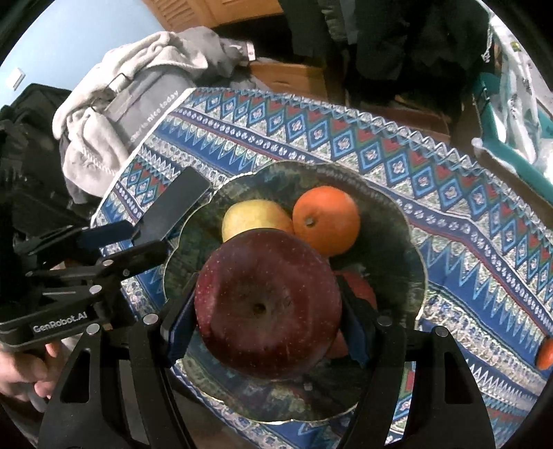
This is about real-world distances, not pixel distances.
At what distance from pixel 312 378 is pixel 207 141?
35.9cm

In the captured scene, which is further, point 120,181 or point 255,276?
point 120,181

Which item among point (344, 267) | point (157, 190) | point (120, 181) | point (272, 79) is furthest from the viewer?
point (272, 79)

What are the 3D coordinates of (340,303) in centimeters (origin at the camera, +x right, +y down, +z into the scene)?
(3.0, 3.2, 7.9)

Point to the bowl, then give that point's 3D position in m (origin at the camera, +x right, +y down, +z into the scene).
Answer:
(411, 248), at (0.109, 0.019, 0.135)

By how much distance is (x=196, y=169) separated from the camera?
12.57 inches

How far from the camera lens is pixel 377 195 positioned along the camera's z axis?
0.162 m

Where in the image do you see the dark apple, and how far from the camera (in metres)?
(267, 303), 0.075 metres

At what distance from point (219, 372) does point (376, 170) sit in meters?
0.278

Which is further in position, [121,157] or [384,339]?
[121,157]

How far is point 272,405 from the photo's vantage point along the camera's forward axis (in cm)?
15.3

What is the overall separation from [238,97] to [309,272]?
0.346 metres

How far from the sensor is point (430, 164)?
0.184m

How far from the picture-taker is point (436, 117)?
1.349ft

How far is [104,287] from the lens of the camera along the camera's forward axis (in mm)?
78

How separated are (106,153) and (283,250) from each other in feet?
1.515

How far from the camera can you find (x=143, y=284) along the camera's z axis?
0.256 meters

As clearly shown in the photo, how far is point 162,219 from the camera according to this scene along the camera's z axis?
29.2 cm

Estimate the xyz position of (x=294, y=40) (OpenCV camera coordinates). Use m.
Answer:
(0.066, -0.451, 0.380)
